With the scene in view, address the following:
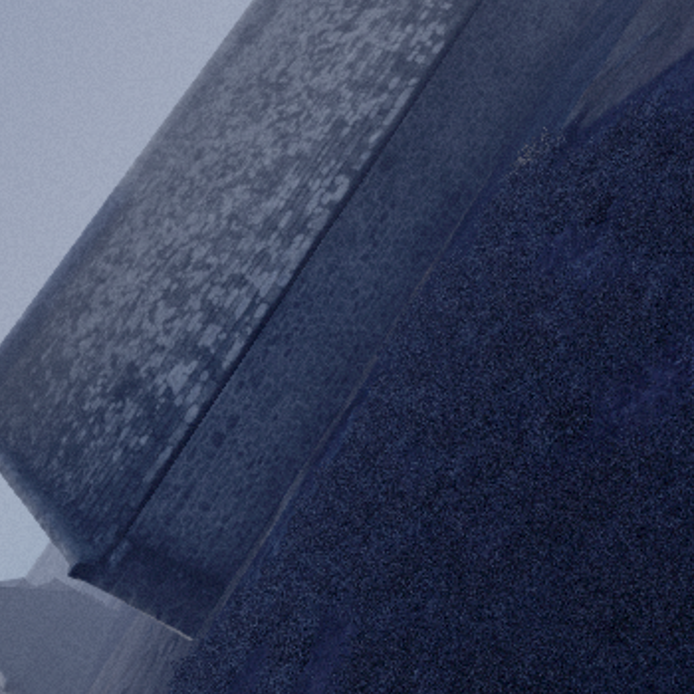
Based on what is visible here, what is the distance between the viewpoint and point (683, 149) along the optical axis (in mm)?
6556

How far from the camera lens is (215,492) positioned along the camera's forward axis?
15.6m

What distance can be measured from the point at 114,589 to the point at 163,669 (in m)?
3.05

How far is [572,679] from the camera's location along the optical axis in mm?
3217

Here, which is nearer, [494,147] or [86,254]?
[494,147]

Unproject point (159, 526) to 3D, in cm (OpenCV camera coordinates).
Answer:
(-452, 439, 1532)

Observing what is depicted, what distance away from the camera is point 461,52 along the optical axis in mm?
17694

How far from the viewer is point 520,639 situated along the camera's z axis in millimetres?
3735

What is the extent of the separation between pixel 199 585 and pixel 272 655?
781 cm

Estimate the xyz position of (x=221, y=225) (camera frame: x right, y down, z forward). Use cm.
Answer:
(-349, -336, 1840)

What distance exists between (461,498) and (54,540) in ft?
42.5

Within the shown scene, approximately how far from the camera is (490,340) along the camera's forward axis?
8.19 m

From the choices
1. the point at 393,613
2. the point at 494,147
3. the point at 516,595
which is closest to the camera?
the point at 516,595

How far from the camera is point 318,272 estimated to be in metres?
16.5

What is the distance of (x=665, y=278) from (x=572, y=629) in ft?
10.7

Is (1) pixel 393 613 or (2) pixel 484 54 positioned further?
(2) pixel 484 54

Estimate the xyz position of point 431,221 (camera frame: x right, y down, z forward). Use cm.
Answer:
(229, -331, 1721)

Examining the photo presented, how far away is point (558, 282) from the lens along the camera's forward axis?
710 cm

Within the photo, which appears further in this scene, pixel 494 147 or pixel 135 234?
pixel 135 234

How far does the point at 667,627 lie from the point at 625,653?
310 mm

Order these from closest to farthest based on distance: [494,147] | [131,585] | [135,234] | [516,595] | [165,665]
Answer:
[516,595] → [131,585] → [165,665] → [494,147] → [135,234]

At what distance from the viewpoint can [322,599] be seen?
801cm

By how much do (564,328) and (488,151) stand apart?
12.5m
